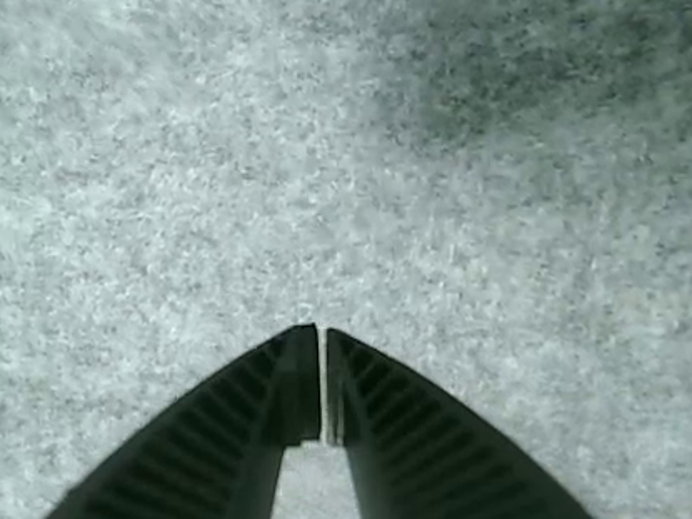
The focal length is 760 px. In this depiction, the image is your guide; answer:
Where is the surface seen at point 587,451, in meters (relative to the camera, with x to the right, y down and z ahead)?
(0.057, 0.045, 0.182)

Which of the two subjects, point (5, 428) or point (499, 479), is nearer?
point (499, 479)

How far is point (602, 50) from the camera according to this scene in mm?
136

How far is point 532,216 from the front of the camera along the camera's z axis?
0.153m

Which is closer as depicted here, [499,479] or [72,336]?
[499,479]

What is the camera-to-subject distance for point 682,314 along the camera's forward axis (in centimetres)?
16.3

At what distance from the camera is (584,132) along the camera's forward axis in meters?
0.144

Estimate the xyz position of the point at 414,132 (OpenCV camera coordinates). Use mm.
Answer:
(13, -24, 144)

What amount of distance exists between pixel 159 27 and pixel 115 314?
0.204 feet

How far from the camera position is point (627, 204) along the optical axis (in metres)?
0.152

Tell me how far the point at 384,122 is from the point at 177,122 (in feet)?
0.130

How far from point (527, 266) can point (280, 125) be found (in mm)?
59

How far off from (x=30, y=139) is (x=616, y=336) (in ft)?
0.420

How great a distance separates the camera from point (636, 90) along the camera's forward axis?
0.460ft

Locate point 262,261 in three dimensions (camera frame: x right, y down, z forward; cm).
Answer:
(-1.7, 0.0, 15.7)

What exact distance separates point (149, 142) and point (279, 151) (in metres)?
0.025

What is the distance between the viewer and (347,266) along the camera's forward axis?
0.157 metres

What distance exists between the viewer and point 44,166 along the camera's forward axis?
0.149 metres

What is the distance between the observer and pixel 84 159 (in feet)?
0.486

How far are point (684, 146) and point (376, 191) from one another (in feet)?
0.197
